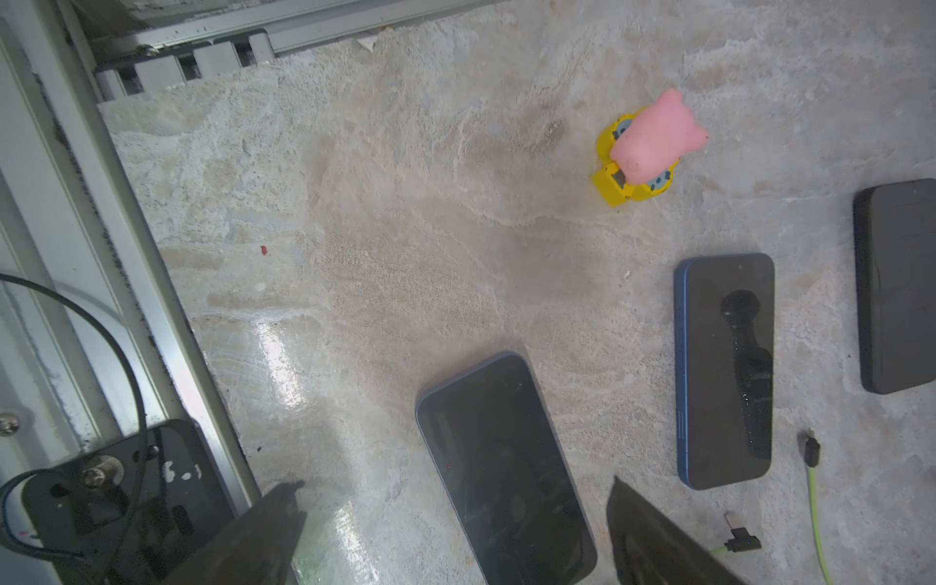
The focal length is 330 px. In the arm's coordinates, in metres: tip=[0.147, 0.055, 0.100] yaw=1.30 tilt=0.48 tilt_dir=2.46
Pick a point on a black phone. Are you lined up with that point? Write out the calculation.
Black phone: at (482, 419)
Where the gripper would land: (426, 397)
Error right in the image ~ 0.031 m
Error up in the image ~ -0.013 m
Image right, in the arm's axes = (cos(yaw), sin(yaw)) = (cos(1.30), sin(1.30)) = (0.267, 0.964)
Image up, in the arm's axes = (-sin(yaw), cos(yaw)) = (-0.964, 0.267)
Move = error right * image right + error up * image up = 0.031 * (0.267, 0.964) + (-0.013) * (-0.964, 0.267) = (0.021, 0.026) m
New position = tip + move = (0.147, 0.055) + (0.021, 0.026) = (0.168, 0.081) m
Distance to move = sqrt(0.021**2 + 0.026**2) = 0.033 m
Lined up (within 0.02 m)? 0.033 >= 0.02, so no
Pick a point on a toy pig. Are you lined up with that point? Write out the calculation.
Toy pig: at (664, 135)
Where the gripper would land: (426, 397)
Error right in the image ~ 0.119 m
Error up in the image ~ 0.129 m
Image right, in the arm's axes = (cos(yaw), sin(yaw)) = (cos(1.30), sin(1.30)) = (0.267, 0.964)
Image up, in the arm's axes = (-sin(yaw), cos(yaw)) = (-0.964, 0.267)
Move = error right * image right + error up * image up = 0.119 * (0.267, 0.964) + 0.129 * (-0.964, 0.267) = (-0.093, 0.149) m
New position = tip + move = (0.147, 0.055) + (-0.093, 0.149) = (0.054, 0.204) m
Distance to move = sqrt((-0.093)**2 + 0.149**2) = 0.176 m
Lined up (within 0.02 m)? 0.176 >= 0.02, so no
